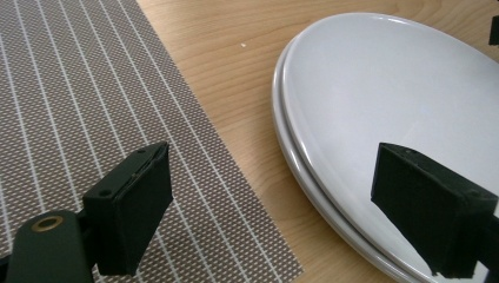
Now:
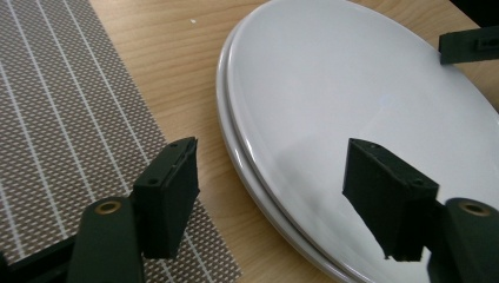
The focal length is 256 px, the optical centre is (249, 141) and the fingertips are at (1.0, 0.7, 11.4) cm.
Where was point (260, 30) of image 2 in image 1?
[308, 50]
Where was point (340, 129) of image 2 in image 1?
[382, 137]
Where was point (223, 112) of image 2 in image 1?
[281, 126]
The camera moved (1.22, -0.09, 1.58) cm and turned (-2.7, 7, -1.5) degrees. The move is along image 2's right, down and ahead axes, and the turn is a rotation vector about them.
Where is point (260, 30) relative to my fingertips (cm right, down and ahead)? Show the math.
Match in image 1: (308, 50)
Lens distortion: small
Corrected for the turn = (308, 50) rotated by (2.7, -7, 1.5) degrees = (279, 39)
Parallax in x = 279 - 260 = 19 px
Pixels from centre = 279 - 249 = 30 px
Depth = (focal length * move right - pixels from centre * move ahead) / parallax = (256 * 1.22 - 30 * 1.58) / 19 = (312.32 - 47.4) / 19 = 264.92 / 19 = 13.9 cm
Right of the camera = (x - centre x) * depth / focal length = (260 - 249) * 13.9 / 256 = 0.6 cm
Down from the camera = (y - centre y) * depth / focal length = (30 - 141) * 13.9 / 256 = -6.0 cm
From the fingertips = (right, down, depth) - fingertips = (0.6, -6.0, 13.9) - (1.0, 0.7, 11.4) = (-0.4, -6.7, 2.5) cm
Would closing now pinch that exact spot? no
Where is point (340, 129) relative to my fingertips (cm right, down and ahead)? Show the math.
Match in image 1: (382, 137)
Lens distortion: small
Corrected for the turn = (382, 137) rotated by (2.7, -7, 1.5) degrees = (345, 128)
Parallax in x = 345 - 340 = 5 px, too small to triangulate
Depth ≈ 15.4 cm
Right of the camera = (x - centre x) * depth / focal length = (340 - 249) * 15.4 / 256 = 5.5 cm
Down from the camera = (y - centre y) * depth / focal length = (129 - 141) * 15.4 / 256 = -0.7 cm
From the fingertips = (right, down, depth) - fingertips = (5.5, -0.7, 15.4) - (1.0, 0.7, 11.4) = (4.5, -1.4, 4.0) cm
Would closing now pinch that exact spot? no
